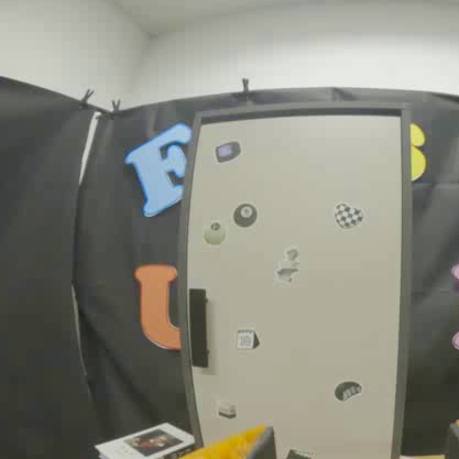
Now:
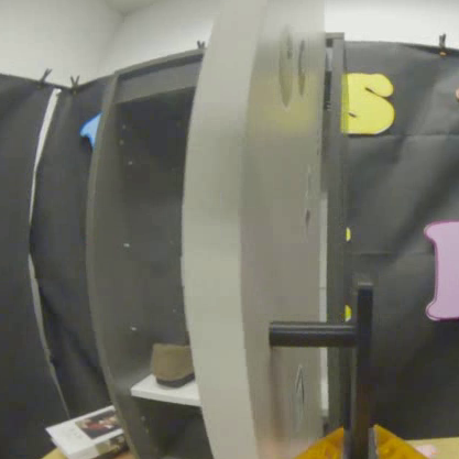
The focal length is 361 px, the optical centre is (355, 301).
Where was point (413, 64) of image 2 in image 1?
[441, 114]
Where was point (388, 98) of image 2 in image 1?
[420, 147]
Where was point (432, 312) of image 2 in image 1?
[457, 342]
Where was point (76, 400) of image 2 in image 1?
[111, 419]
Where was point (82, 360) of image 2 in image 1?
[120, 381]
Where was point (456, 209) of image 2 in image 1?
out of view
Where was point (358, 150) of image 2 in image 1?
hidden
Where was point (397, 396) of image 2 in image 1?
[423, 418]
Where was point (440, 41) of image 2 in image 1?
out of view
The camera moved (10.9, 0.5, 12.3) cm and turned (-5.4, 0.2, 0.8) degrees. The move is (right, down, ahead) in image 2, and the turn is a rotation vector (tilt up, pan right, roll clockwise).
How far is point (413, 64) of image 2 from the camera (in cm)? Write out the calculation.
In image 1: (441, 114)
Lens distortion: too large to triangulate
Estimated depth: about 95.4 cm
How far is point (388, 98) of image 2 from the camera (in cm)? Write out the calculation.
In image 1: (420, 147)
Lens distortion: too large to triangulate
Estimated depth: about 97.2 cm
